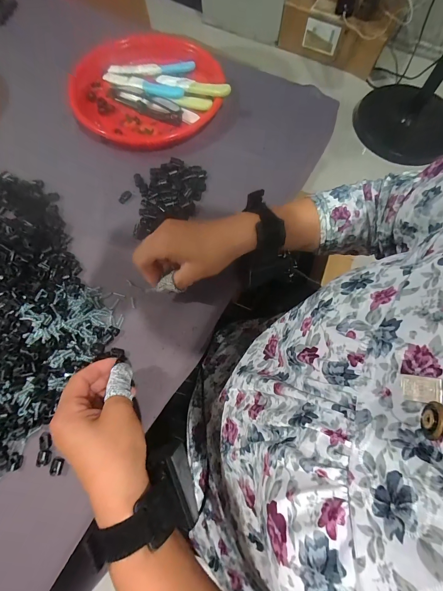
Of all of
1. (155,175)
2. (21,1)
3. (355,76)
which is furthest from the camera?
(355,76)

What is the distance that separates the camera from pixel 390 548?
0.412 ft

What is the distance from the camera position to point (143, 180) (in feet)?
1.378

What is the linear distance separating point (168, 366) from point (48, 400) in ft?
0.439

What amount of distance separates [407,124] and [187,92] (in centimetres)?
117.0

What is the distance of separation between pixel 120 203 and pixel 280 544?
0.425m

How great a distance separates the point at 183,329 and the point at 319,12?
1762 mm

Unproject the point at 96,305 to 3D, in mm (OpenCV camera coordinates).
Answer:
(-161, 13, 346)

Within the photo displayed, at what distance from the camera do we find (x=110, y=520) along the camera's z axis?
19.6 centimetres

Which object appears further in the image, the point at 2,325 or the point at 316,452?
the point at 2,325

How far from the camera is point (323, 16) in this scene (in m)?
1.277

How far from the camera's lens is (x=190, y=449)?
0.370 m

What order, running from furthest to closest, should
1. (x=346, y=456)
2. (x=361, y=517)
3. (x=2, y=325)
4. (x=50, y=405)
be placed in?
1. (x=2, y=325)
2. (x=50, y=405)
3. (x=346, y=456)
4. (x=361, y=517)

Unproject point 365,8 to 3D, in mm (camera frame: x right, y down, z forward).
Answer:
(729, -1451, 1353)

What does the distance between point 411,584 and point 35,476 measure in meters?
0.332

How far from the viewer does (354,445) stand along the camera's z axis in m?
0.161

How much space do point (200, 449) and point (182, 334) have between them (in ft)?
0.562

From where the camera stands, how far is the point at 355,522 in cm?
13.9

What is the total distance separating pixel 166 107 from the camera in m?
0.449

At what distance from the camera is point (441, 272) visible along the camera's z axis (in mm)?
181

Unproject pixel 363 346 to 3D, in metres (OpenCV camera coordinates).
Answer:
(0.101, 0.036, 0.190)

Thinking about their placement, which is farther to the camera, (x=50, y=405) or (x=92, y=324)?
(x=92, y=324)
